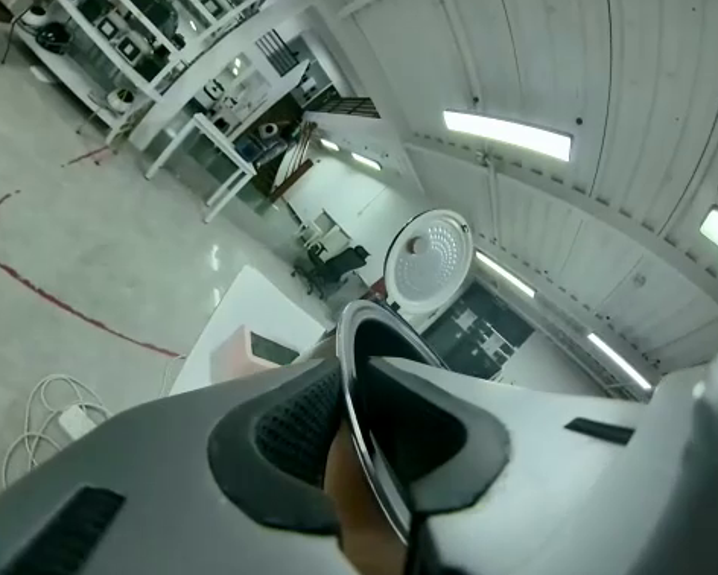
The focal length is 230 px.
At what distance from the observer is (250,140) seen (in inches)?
71.01

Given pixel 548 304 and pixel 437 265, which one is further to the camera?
pixel 548 304

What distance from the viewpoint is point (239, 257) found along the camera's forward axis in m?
2.28

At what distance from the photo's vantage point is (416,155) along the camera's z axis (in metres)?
3.40

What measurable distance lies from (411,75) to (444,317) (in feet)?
14.50

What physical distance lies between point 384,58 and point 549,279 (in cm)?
398.1

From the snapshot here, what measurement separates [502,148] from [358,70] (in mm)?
2019

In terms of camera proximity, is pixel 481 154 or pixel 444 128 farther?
pixel 444 128

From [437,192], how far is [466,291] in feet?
7.45

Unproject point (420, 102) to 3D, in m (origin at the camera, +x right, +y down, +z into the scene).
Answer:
(0.816, -2.320, 2.297)

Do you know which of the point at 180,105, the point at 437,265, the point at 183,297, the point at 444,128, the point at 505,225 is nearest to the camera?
the point at 437,265

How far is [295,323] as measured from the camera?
1.948 ft

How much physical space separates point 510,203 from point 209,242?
11.672 feet

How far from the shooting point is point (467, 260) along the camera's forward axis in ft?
1.92

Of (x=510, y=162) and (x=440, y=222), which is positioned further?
(x=510, y=162)

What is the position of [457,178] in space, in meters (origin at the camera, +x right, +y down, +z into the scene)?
(1.510, -1.605, 3.075)

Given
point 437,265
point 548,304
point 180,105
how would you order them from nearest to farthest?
1. point 437,265
2. point 180,105
3. point 548,304

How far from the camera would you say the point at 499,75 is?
124.6 cm

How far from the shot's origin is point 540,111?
125.2 centimetres

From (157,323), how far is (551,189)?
3198 millimetres

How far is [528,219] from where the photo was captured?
252.8cm

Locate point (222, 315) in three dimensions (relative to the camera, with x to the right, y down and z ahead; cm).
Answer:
(-22.8, 5.4, 35.8)

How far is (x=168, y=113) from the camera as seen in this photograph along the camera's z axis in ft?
4.97
